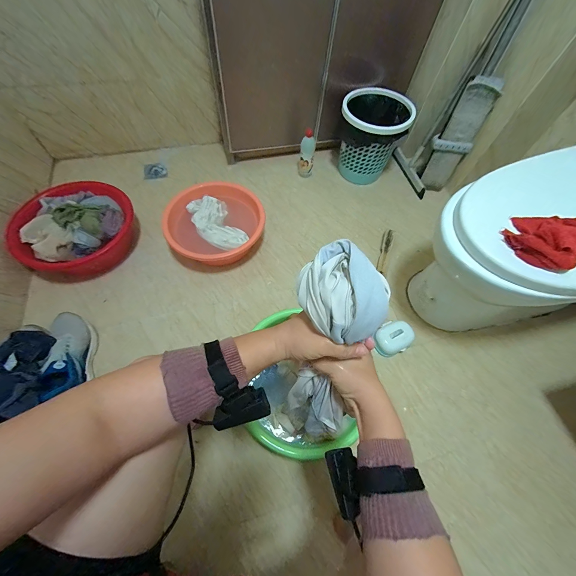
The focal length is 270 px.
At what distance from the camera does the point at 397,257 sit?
99.6 cm

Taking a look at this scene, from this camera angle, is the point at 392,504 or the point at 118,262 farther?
the point at 118,262

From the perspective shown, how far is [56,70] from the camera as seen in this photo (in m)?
0.930

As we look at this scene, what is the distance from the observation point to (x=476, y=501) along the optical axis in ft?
2.273

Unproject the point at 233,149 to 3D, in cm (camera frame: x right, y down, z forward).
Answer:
(-23.9, -60.9, 117.1)

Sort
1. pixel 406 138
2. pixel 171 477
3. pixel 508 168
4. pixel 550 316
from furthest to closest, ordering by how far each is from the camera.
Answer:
pixel 406 138 > pixel 550 316 > pixel 508 168 > pixel 171 477

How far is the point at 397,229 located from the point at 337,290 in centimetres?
87.0

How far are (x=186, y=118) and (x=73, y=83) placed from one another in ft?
1.279

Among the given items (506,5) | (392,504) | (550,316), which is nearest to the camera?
(392,504)

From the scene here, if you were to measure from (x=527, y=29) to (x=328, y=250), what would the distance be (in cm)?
104.2

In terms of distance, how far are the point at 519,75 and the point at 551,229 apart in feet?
2.162

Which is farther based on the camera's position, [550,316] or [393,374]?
[550,316]

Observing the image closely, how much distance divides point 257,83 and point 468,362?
1224 mm

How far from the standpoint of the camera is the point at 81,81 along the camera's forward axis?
38.52 inches

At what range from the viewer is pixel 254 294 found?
92.9 cm

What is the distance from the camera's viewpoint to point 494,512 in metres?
0.683

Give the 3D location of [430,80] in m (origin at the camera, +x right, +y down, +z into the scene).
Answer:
(0.525, -0.766, 0.984)

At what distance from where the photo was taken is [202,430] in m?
0.729

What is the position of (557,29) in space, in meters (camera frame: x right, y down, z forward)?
(0.723, -0.692, 0.715)

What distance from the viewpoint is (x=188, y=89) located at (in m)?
1.076

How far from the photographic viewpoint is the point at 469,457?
0.729 m

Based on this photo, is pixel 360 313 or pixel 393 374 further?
pixel 393 374

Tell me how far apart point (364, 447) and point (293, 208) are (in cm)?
97.3
